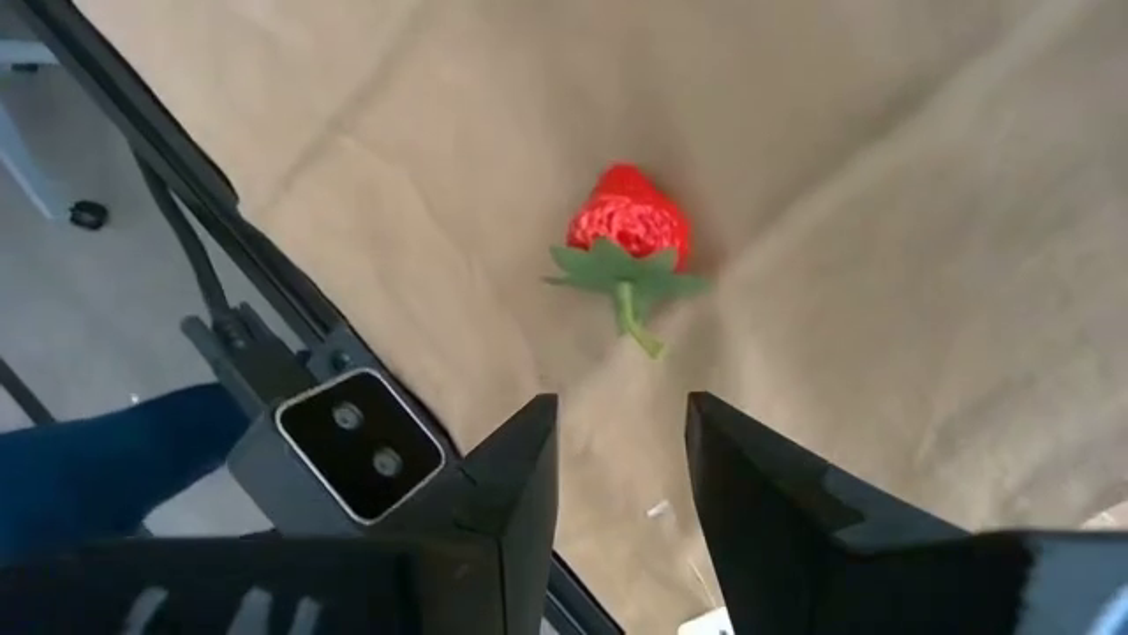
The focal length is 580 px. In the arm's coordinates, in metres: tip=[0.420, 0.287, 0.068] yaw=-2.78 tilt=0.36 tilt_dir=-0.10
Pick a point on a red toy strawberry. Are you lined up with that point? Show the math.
Red toy strawberry: pixel (624, 256)
Where the gripper would land: (686, 334)
Offset right in the picture: about -0.013 m
Offset up in the picture: about 0.026 m
Picture right, in the arm's axes = (cos(yaw), sin(yaw)) = (cos(-2.78), sin(-2.78)) = (-0.935, -0.354)
Picture up, in the arm's axes = (-sin(yaw), cos(yaw)) = (0.354, -0.935)
Move = offset right * picture right + offset up * picture up = -0.013 * (-0.935, -0.354) + 0.026 * (0.354, -0.935) = (0.021, -0.020) m
Target = tip + move = (0.420, 0.287) + (0.021, -0.020) = (0.441, 0.267) m
Length of the move = sqrt(0.021^2 + (-0.020)^2) = 0.029 m
Lined up (within 0.02 m)? 0.029 >= 0.02, so no
